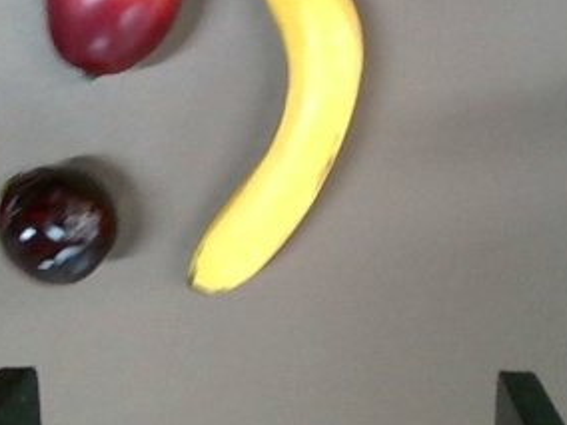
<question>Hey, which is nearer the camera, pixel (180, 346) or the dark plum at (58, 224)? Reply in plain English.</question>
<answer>The dark plum at (58, 224), by the look of it.</answer>
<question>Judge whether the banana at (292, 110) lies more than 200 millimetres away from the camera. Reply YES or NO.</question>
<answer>YES</answer>
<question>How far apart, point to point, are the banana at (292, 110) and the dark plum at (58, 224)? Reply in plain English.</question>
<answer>Looks like 128 millimetres.</answer>
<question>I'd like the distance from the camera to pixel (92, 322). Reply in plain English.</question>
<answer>Somewhere near 460 millimetres.</answer>
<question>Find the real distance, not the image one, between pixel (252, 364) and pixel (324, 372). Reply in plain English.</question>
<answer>Best guess: 41 millimetres.</answer>
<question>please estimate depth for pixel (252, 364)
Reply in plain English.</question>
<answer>About 458 millimetres.</answer>
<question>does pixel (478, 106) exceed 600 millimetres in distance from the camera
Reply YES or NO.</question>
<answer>NO</answer>
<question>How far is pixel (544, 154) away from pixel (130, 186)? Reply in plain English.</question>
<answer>~224 millimetres</answer>
